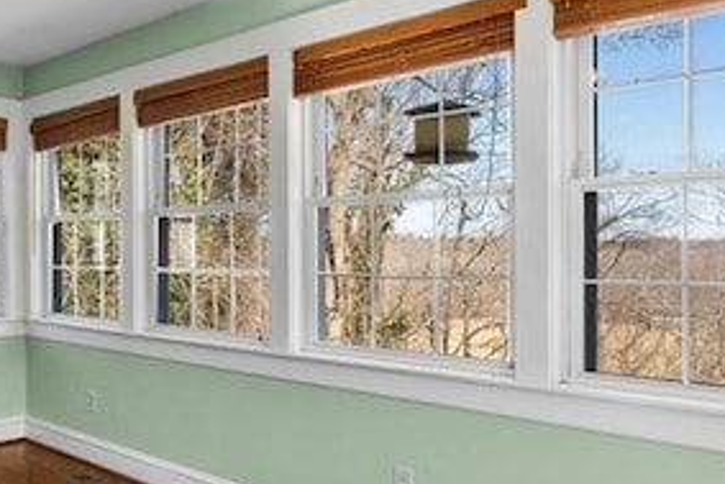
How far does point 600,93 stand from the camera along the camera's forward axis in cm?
272

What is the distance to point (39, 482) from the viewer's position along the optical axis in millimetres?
3717

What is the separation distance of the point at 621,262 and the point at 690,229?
0.22m

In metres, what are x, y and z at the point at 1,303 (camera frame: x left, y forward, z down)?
(2.34, 4.51, 0.40)

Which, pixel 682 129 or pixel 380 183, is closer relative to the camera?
pixel 682 129

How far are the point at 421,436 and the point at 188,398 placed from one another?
133 cm

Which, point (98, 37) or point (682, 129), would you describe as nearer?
point (682, 129)

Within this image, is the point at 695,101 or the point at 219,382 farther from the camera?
the point at 219,382

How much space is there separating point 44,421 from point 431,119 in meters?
3.08

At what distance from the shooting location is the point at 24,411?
4.55 m

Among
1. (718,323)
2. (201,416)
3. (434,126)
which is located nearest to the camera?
(718,323)

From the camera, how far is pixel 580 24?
263 cm

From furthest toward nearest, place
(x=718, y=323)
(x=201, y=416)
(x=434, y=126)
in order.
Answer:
(x=201, y=416) → (x=434, y=126) → (x=718, y=323)

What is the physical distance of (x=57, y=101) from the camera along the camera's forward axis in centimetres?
437

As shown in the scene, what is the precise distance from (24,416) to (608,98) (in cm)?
384

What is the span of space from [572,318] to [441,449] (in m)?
0.66

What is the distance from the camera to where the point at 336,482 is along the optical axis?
123 inches

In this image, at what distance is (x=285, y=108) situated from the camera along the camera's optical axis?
331cm

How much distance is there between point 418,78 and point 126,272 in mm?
1926

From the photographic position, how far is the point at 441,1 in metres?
2.90

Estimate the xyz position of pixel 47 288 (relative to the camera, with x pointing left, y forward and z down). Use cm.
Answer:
(203, 456, 30)

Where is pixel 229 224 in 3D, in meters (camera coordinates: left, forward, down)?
(0.67, 3.67, -0.09)

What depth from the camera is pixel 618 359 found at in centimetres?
267
